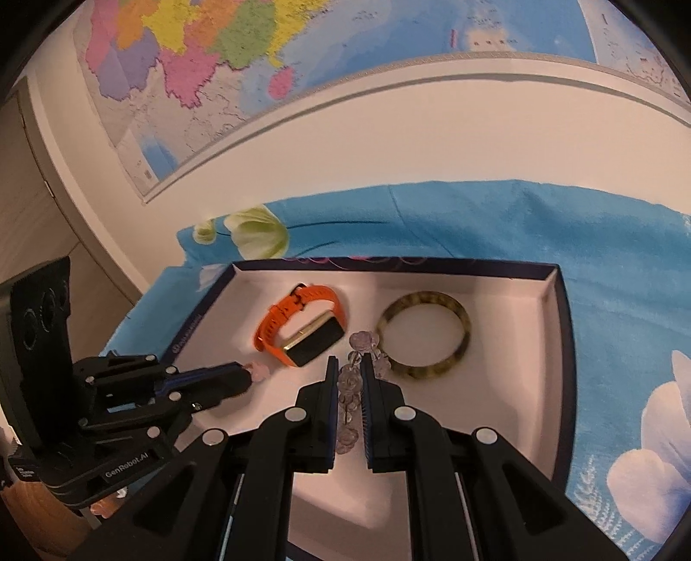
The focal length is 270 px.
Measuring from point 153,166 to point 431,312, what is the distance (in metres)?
0.53

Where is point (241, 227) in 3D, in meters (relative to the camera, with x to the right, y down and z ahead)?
(-0.150, -0.101, 0.348)

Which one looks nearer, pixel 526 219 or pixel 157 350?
pixel 526 219

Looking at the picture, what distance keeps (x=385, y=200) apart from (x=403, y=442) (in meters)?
0.21

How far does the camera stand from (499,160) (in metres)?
0.17

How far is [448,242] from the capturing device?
0.22 meters

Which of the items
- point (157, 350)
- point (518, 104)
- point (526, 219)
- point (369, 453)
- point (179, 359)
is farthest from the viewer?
point (157, 350)

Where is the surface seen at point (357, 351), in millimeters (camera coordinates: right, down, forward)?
(6, 29, 142)

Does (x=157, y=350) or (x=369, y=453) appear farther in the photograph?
(x=157, y=350)

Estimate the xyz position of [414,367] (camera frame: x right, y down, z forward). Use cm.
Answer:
(3.8, 3.8, 14.2)

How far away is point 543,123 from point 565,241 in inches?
3.88

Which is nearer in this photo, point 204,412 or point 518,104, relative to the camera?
point 518,104

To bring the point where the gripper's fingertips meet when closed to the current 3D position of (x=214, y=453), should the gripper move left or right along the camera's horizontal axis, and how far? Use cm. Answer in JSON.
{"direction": "left", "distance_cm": 3.9}

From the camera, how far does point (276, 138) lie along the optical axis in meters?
0.24

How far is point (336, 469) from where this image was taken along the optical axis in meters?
0.12

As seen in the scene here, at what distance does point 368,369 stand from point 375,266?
0.326 ft

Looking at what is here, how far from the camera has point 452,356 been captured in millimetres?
139

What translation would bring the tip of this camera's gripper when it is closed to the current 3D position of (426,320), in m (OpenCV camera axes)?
(0.051, -0.022, 0.040)

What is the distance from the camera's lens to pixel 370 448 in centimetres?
6.9

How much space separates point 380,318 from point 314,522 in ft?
0.45

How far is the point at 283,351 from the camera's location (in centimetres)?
16.7

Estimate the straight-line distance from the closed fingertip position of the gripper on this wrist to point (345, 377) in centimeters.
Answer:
0.7

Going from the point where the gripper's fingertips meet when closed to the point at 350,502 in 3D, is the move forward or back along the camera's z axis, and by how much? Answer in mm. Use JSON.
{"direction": "back", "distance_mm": 21}

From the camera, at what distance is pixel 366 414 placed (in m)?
0.08

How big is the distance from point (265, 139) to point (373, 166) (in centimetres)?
12.8

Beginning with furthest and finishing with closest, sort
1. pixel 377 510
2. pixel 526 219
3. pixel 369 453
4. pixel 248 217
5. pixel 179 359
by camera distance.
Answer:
pixel 248 217, pixel 179 359, pixel 526 219, pixel 377 510, pixel 369 453

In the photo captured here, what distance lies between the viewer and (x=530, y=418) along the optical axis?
0.341 feet
